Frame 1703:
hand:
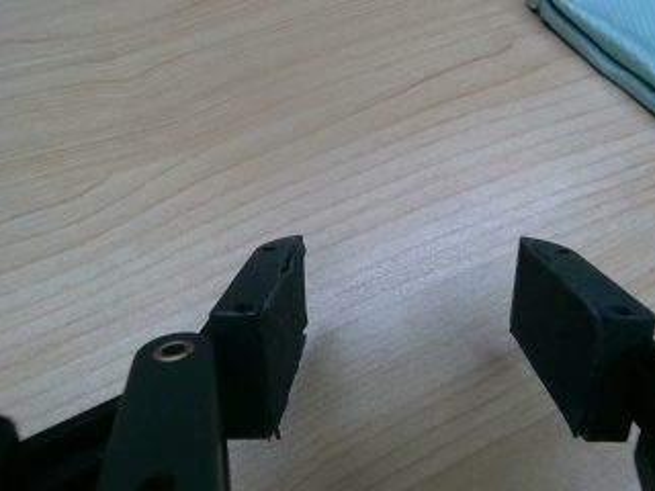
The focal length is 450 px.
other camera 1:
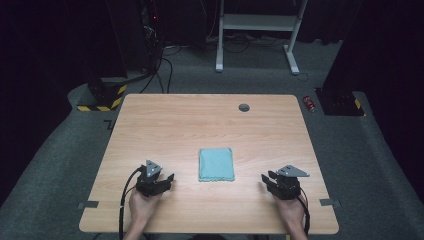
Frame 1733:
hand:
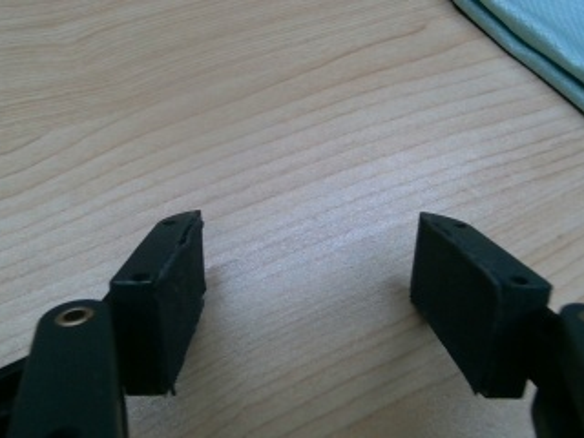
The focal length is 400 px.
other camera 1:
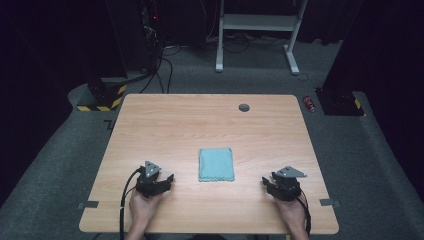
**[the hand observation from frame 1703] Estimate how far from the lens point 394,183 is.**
14.0 centimeters, roughly.

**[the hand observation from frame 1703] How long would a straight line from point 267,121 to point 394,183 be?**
I'd say 5.2 centimeters.

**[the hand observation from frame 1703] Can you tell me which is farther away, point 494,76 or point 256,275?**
Looks like point 494,76.

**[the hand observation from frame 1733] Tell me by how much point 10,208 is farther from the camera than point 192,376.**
2.1 centimeters.

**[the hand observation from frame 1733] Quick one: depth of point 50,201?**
Maybe 11.8 centimeters.

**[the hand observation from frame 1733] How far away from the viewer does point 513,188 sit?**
Its depth is about 12.8 centimeters.

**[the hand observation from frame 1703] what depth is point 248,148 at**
Roughly 15.2 centimeters from the viewpoint.

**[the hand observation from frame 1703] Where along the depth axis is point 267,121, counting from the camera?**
Around 15.9 centimeters.

